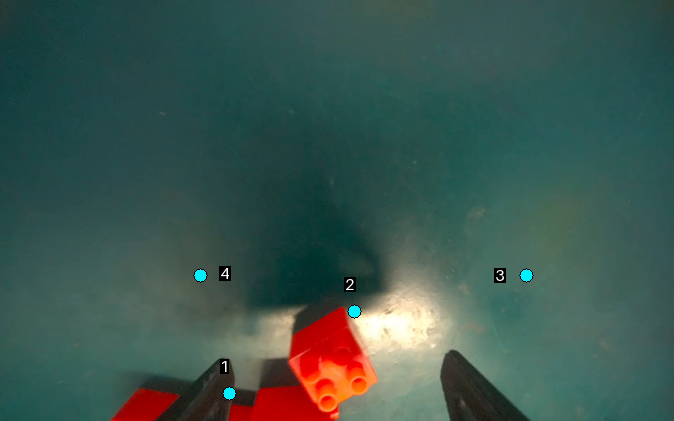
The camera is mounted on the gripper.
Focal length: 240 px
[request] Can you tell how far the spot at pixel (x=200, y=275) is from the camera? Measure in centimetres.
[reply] 11.5 cm.
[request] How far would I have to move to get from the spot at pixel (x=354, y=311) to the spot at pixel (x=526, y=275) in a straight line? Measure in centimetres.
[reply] 9.8 cm.
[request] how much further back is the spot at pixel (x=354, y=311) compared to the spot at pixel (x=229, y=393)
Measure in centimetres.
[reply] 3.7 cm.
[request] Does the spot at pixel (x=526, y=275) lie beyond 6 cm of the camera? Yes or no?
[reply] Yes.
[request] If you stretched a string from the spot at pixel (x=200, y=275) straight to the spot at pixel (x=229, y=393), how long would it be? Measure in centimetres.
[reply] 5.2 cm.
